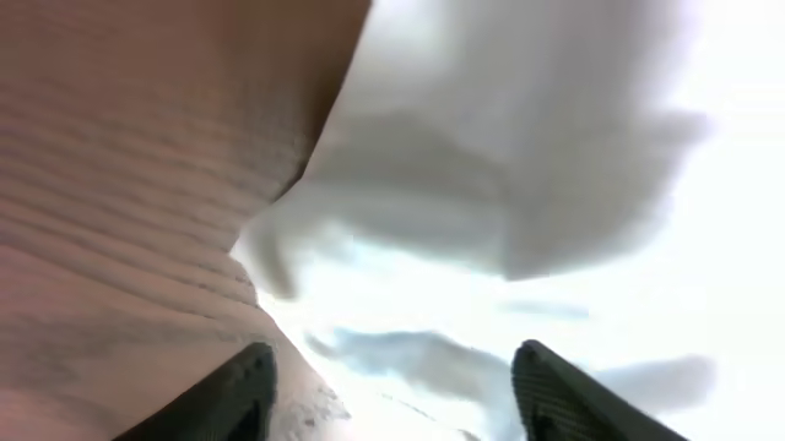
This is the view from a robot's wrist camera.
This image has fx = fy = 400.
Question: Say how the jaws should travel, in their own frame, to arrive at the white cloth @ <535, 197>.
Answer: right 0.042 meters, up 0.027 meters and forward 0.037 meters

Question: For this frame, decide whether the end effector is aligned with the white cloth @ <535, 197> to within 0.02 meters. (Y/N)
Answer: N

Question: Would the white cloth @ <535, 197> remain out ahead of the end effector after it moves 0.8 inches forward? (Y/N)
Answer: Y

